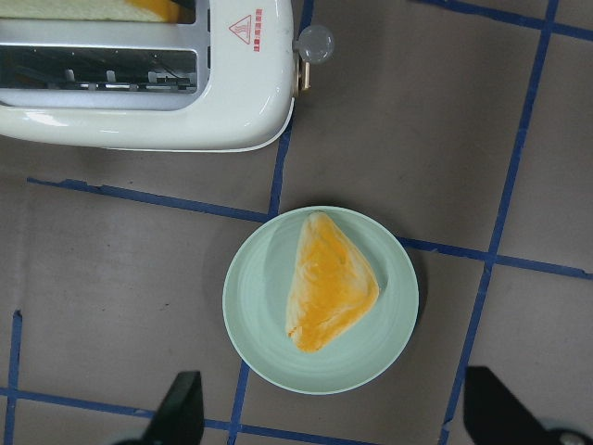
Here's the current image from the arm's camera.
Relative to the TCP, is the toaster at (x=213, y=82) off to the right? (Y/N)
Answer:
N
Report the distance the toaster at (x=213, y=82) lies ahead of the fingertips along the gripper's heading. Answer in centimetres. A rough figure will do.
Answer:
Approx. 12 cm.
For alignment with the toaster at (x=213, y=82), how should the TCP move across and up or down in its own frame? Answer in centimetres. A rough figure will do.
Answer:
7 cm left; 14 cm up.
